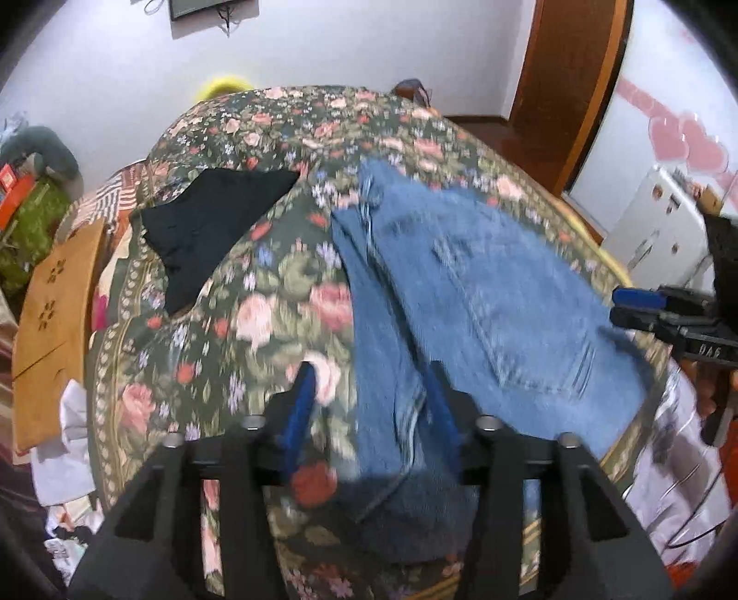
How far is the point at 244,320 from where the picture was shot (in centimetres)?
21.1

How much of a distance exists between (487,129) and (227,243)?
2.248 m

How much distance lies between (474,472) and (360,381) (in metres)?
0.118

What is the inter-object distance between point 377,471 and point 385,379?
59 mm

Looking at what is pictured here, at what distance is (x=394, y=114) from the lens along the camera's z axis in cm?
51.7

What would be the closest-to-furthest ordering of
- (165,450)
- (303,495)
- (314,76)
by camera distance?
(165,450) < (303,495) < (314,76)

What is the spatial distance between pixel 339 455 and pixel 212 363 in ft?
0.455

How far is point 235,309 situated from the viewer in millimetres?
223

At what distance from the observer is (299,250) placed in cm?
26.0

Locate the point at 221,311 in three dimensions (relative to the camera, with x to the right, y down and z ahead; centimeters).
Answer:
(-13.8, 1.2, 23.7)

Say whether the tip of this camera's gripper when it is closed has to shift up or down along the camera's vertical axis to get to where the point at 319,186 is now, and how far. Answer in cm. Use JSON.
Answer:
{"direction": "up", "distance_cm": 16.9}

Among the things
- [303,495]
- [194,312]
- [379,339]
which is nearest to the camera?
[303,495]

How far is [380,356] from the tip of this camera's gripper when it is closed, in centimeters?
5.2

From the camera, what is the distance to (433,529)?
10.1 centimetres

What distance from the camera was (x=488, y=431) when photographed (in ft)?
0.222

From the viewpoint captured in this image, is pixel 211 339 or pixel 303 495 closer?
pixel 303 495

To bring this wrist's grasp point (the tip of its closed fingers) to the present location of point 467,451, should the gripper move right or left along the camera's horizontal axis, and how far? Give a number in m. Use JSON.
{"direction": "right", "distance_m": 0.027}

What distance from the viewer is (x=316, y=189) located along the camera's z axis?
317 mm

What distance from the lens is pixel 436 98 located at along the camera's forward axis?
1.568m

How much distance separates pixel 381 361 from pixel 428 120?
53.6 centimetres

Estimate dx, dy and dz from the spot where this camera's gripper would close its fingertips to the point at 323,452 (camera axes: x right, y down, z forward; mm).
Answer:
(-27, 54, 14)

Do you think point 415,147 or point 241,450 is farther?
point 415,147

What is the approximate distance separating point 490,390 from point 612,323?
5.18 inches

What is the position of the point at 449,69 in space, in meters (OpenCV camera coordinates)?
(0.531, -1.537, 1.384)

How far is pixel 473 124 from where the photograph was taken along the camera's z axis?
6.021ft

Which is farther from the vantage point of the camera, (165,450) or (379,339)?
(379,339)

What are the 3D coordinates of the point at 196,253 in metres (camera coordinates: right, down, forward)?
(-0.237, -0.062, 0.331)
